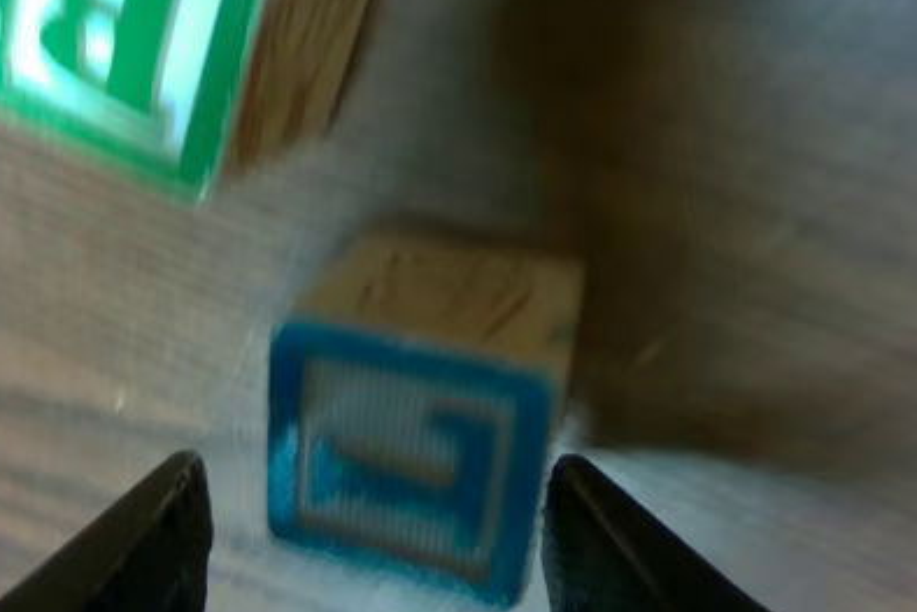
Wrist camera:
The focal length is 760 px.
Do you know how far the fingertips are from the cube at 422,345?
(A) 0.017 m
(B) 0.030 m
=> B
